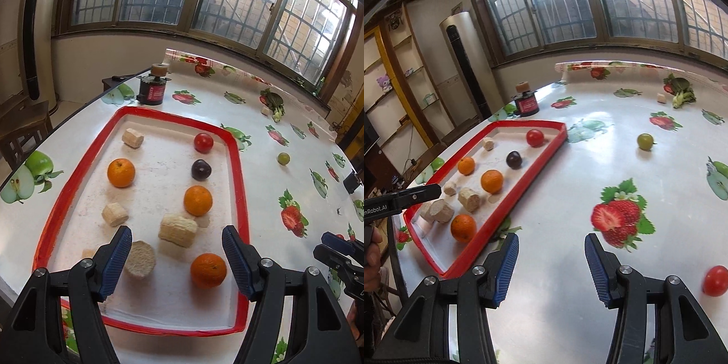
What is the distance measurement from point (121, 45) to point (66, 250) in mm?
1585

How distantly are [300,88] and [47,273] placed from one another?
1.606 m

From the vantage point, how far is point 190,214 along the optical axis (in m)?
0.204

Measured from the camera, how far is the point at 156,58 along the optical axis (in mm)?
1130

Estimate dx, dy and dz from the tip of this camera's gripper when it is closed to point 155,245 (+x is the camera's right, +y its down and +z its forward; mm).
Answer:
(-23, 31, 41)

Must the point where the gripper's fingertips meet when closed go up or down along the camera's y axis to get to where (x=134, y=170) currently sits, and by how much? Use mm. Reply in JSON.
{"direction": "up", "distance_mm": 50}

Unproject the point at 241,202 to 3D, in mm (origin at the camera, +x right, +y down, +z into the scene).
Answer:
(76, 26, 207)

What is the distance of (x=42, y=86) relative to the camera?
3.563 feet

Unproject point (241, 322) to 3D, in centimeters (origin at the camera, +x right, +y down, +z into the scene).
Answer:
(5.9, 13.4, 11.7)

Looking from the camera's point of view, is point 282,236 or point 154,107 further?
point 154,107

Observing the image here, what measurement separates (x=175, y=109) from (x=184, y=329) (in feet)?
1.260

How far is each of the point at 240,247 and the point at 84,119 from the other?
293 millimetres

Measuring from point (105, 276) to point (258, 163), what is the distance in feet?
1.020

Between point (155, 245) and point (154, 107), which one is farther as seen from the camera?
point (154, 107)

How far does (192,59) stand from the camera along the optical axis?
0.452 m

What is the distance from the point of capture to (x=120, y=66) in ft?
3.961

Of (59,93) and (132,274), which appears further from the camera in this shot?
(59,93)

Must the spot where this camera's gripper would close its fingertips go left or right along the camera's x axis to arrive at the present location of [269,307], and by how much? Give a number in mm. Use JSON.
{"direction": "right", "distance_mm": 39}

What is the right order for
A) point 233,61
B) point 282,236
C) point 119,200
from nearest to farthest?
1. point 119,200
2. point 282,236
3. point 233,61

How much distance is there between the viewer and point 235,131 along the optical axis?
35.6 centimetres

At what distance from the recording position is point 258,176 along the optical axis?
28.3 centimetres

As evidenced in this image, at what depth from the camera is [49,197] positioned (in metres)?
0.168

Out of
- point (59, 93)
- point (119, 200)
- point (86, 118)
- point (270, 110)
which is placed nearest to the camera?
point (119, 200)

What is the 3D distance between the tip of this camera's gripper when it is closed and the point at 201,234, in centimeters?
7.2

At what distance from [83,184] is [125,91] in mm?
255

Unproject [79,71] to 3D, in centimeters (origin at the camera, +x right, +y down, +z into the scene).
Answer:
(-102.5, -113.2, 125.1)

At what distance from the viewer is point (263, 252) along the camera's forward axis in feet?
0.642
